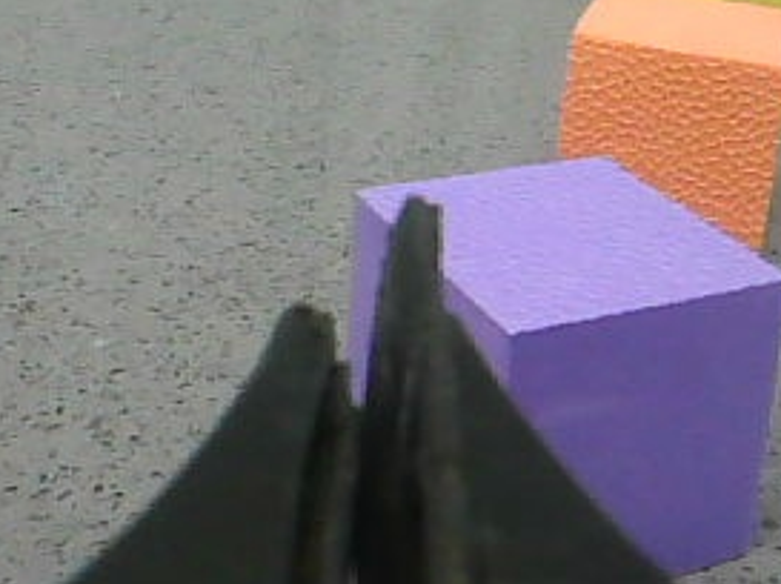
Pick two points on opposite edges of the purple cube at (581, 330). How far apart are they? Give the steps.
Physical size: about 8.9 cm
Edges: (359, 195), (765, 442)
Size in pixels = sqrt((765 - 359)^2 + (442 - 195)^2) = 475 px
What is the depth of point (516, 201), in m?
0.275
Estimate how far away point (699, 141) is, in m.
0.383
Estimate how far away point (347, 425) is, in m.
0.114
